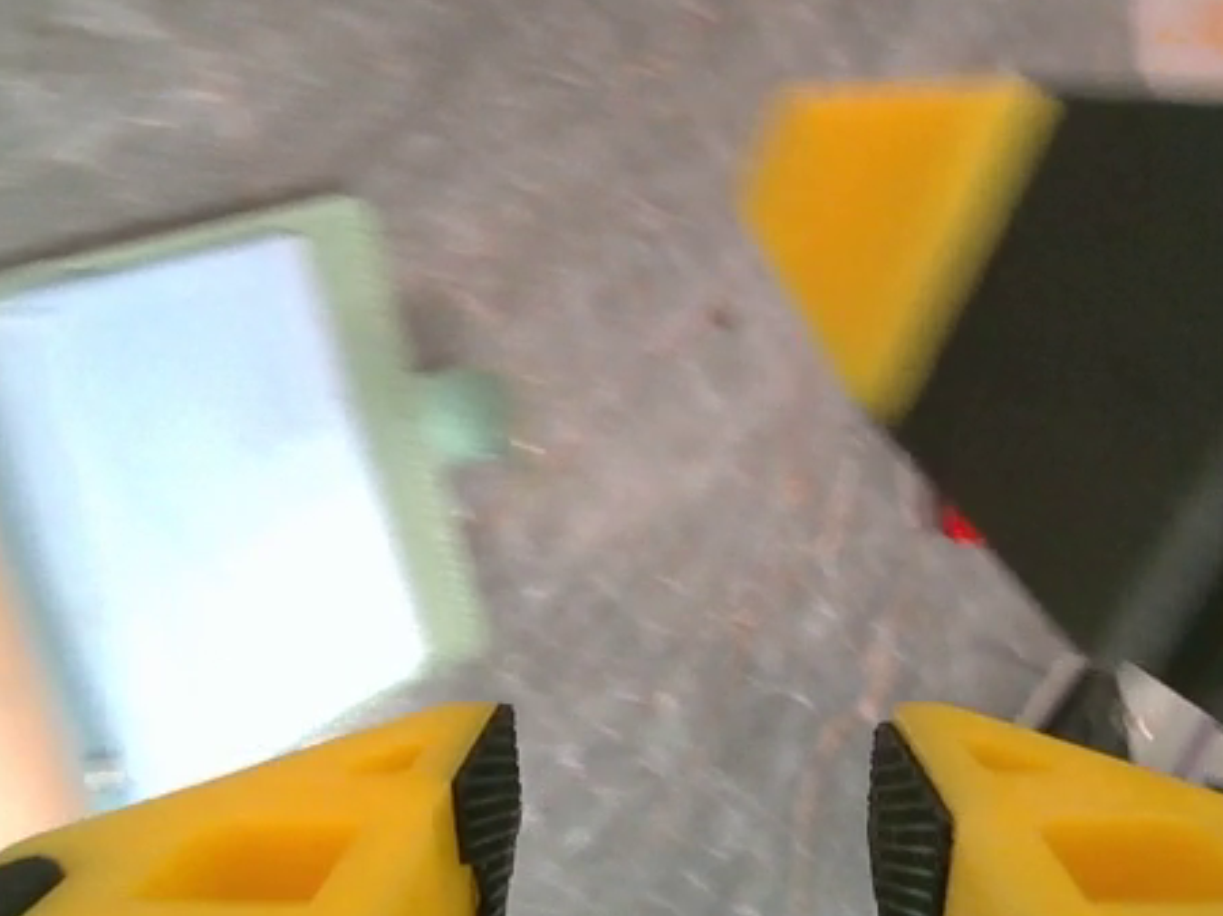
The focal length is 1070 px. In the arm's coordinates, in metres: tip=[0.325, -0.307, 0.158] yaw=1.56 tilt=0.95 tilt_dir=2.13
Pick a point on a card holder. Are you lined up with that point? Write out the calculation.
Card holder: at (207, 490)
Spot straight below the gripper: (95, 565)
Gap right in the image: about 0.019 m
Gap up in the image: about 0.011 m
Image right, in the arm's axes = (cos(yaw), sin(yaw)) = (cos(1.56), sin(1.56)) = (0.011, 1.000)
Image up, in the arm's axes = (-sin(yaw), cos(yaw)) = (-1.000, 0.011)
Move = gap right * image right + gap up * image up = 0.019 * (0.011, 1.000) + 0.011 * (-1.000, 0.011) = (-0.011, 0.019) m
New position = tip + move = (0.325, -0.307) + (-0.011, 0.019) = (0.314, -0.288) m
Distance to move = sqrt((-0.011)^2 + 0.019^2) = 0.022 m
Lined up (within 0.02 m)? 0.022 >= 0.02, so no
